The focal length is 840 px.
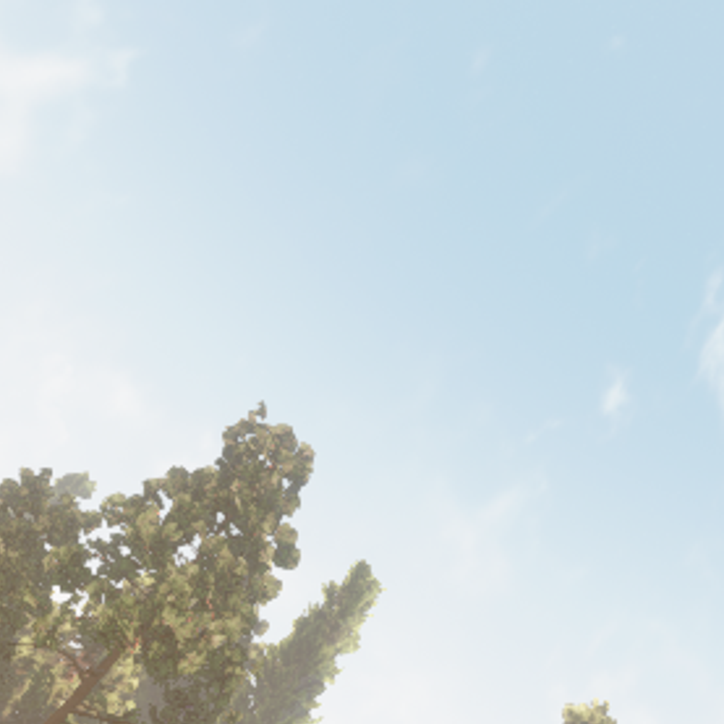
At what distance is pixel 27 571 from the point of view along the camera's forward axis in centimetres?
7559

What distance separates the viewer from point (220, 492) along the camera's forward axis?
249 ft

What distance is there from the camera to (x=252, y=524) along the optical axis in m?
76.2

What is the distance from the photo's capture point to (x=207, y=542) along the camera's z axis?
73.4m

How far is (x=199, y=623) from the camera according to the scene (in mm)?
71154

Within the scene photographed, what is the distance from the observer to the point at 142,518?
71145 millimetres

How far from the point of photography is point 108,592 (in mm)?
69645

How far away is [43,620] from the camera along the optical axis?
216ft
